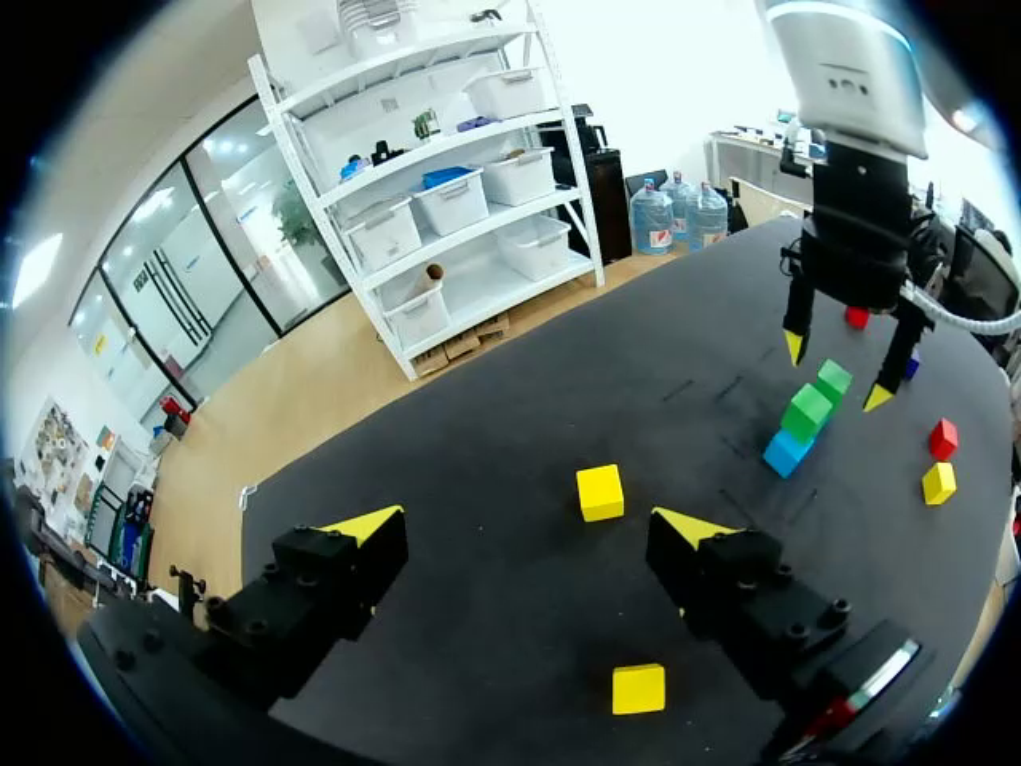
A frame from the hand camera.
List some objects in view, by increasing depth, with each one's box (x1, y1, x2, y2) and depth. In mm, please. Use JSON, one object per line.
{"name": "green cube", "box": [782, 383, 834, 444], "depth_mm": 179}
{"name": "blue cube", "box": [763, 429, 815, 479], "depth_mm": 200}
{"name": "yellow cube", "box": [576, 464, 624, 522], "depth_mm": 221}
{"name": "white metal shelf", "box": [317, 109, 562, 209], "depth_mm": 992}
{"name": "white plastic bin", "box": [345, 196, 421, 273], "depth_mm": 1114}
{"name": "white plastic bin", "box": [413, 168, 488, 236], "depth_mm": 1169}
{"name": "white plastic bin", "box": [483, 147, 555, 206], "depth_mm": 1222}
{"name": "white metal shelf", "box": [362, 188, 579, 290], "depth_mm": 1259}
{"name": "large water bottle", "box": [686, 182, 727, 252], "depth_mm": 1407}
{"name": "white plastic bin", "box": [496, 215, 571, 281], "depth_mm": 1449}
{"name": "large water bottle", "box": [660, 171, 694, 243], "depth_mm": 1554}
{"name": "large water bottle", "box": [630, 179, 673, 255], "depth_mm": 1584}
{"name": "white metal shelf", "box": [404, 252, 593, 361], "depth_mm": 1615}

